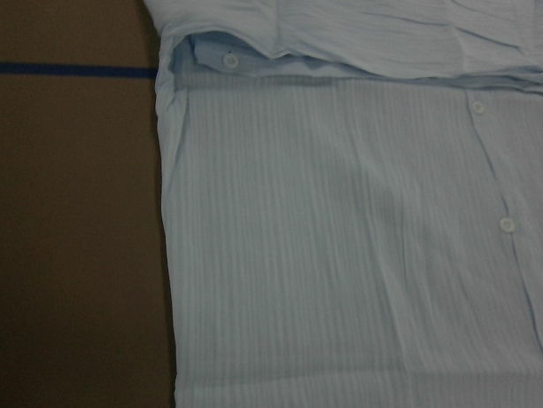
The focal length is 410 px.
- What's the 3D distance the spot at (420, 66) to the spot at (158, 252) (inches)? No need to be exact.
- Somewhere around 11 inches.
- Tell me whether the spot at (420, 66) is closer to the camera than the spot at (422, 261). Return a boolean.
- false
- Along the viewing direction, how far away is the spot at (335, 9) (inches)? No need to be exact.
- That's 15 inches.
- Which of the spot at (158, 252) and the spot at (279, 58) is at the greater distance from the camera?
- It would be the spot at (279, 58).
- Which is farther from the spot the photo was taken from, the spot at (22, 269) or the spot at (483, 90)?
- The spot at (483, 90) is further.
